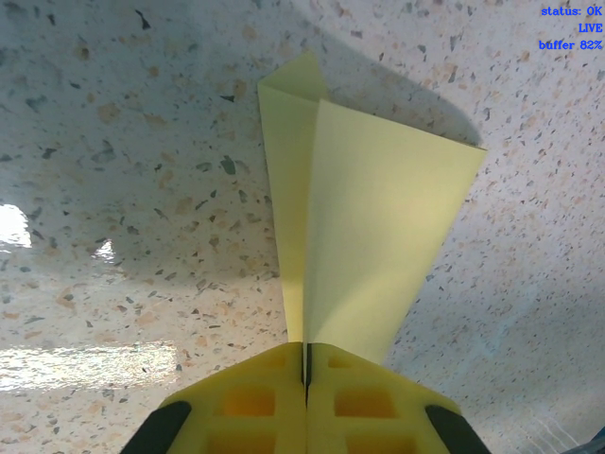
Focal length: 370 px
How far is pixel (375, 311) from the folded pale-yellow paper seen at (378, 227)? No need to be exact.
4 cm
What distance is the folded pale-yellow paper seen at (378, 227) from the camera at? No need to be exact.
12 cm
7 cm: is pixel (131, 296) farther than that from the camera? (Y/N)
Y
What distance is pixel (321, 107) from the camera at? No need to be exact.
9 cm
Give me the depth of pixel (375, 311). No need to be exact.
14 cm
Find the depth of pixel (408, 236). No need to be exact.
13 cm
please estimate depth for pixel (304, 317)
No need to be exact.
13 cm
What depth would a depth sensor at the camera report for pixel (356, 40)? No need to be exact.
9 cm
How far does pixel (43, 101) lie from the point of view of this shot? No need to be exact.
7 cm
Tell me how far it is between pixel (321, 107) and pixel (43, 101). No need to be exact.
6 cm
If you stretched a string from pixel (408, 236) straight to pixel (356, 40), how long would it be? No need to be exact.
7 cm
